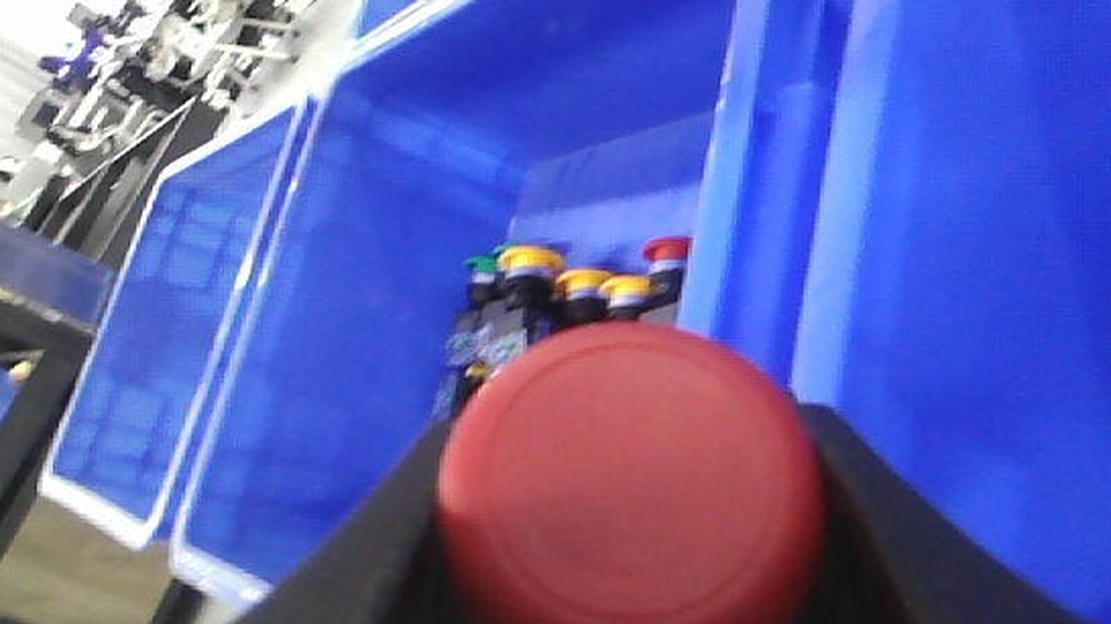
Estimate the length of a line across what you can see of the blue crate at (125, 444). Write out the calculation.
Physical size ≈ 33.6 cm
Edge pixels: (97, 525), (232, 139)
Size in pixels = √((232 − 97)² + (525 − 139)²) = 409 px
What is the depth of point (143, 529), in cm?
64.9
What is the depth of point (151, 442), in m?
1.005
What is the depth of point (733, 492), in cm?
9.5
